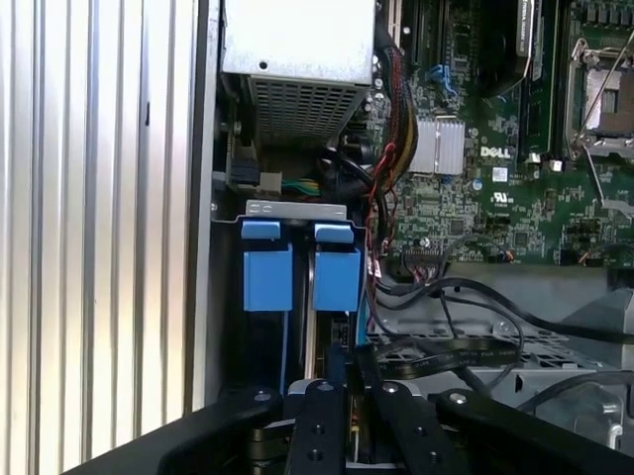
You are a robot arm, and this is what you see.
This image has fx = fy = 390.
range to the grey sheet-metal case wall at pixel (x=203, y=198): 0.153m.
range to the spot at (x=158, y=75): 0.309m.
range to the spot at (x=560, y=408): 0.226m.
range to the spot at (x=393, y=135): 0.245m.
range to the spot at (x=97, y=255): 0.303m.
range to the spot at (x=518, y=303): 0.340m.
